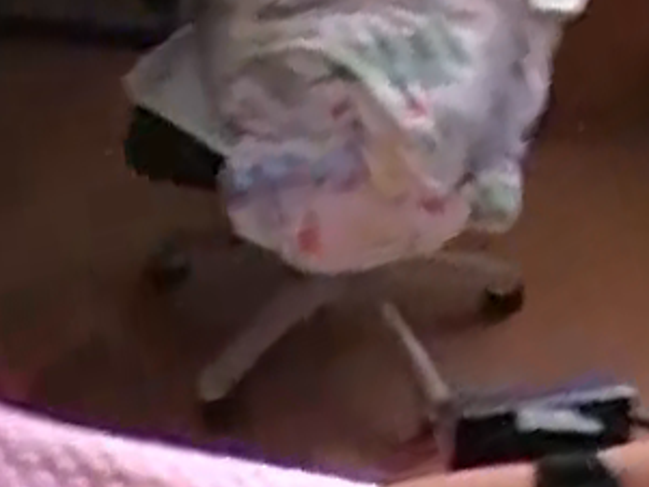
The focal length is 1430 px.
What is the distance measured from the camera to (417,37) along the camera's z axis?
1665mm

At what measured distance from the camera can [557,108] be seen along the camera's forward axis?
1.790 m

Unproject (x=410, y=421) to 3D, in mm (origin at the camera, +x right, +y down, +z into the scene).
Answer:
(124, 256, 2046)

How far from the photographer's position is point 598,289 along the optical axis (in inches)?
78.03

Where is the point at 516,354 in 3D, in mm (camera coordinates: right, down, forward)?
(265, 153, 1965)

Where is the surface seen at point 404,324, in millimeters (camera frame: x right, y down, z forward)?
(103, 104, 1841)

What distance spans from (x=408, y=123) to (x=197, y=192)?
1.090 feet

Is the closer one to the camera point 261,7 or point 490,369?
point 261,7

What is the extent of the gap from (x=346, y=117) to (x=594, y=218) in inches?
18.39

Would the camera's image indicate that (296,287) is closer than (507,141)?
No

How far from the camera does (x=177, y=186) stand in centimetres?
181.5

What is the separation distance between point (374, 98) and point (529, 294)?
443 millimetres

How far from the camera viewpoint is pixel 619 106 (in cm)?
185.1

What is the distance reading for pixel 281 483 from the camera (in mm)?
1087

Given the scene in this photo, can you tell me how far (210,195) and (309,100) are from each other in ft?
0.759

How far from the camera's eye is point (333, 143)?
1.596 metres

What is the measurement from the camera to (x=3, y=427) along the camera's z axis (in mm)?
1075

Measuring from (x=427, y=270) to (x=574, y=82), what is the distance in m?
0.309

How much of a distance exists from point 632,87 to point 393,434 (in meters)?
0.594

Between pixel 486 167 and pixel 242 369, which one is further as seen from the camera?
pixel 242 369

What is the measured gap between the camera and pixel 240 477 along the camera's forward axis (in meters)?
1.078
